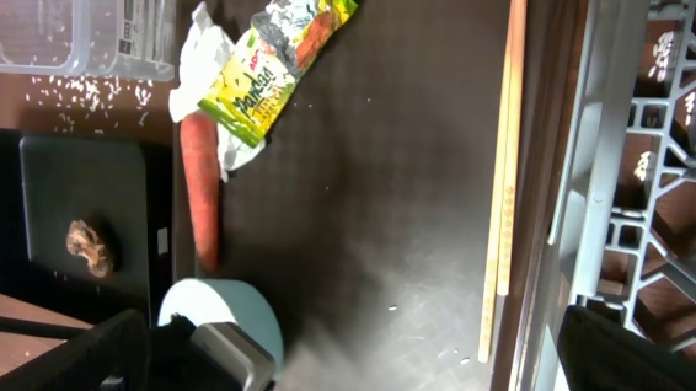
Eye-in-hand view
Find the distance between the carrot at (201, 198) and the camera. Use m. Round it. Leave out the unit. 0.34
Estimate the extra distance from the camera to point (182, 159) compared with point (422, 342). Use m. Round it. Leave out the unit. 0.06
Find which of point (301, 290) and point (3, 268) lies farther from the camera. point (3, 268)
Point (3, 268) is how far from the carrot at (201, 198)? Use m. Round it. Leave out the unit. 0.32
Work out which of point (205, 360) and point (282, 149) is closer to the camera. point (205, 360)
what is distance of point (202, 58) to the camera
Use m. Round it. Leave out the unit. 0.31
